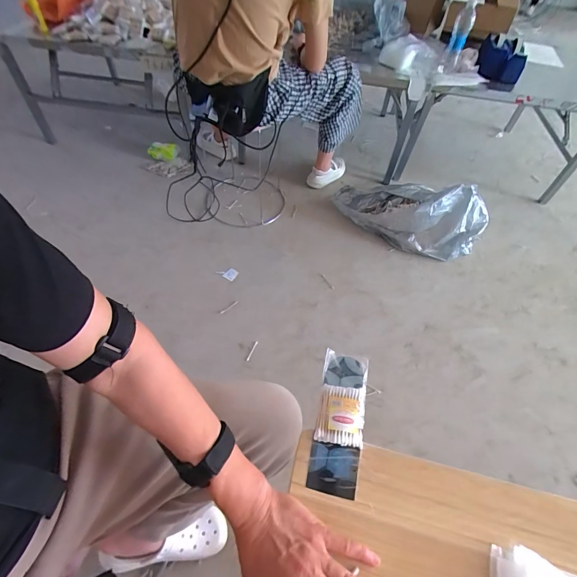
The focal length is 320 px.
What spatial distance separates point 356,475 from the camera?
404 millimetres

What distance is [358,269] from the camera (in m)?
1.248

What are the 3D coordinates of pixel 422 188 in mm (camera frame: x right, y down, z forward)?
(577, -430, 1396)

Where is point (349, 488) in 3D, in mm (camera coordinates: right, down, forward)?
(74, 243, 395)

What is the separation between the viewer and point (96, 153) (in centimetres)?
159.3

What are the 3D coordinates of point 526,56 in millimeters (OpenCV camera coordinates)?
(887, -866, 1212)

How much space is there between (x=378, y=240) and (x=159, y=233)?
2.991 ft

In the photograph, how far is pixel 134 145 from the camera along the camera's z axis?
5.285ft

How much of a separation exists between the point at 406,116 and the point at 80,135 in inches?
61.21

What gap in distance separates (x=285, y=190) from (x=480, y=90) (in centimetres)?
89.5

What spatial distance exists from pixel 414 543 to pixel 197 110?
42.52 inches

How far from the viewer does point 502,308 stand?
119.2 cm

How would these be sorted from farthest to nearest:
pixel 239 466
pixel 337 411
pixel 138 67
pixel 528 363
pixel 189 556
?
pixel 138 67, pixel 528 363, pixel 189 556, pixel 337 411, pixel 239 466

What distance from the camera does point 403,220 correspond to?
127.9 cm

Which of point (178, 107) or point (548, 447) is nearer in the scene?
point (548, 447)

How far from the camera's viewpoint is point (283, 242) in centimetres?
132.9

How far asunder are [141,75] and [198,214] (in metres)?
0.597

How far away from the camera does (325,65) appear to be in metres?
1.053

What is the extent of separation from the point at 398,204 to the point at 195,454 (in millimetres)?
1308

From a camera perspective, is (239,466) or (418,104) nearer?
(239,466)

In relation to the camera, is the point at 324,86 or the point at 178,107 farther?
the point at 178,107

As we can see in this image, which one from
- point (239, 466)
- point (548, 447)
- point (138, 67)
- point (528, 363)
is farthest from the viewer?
point (138, 67)

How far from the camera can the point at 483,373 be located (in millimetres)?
1042
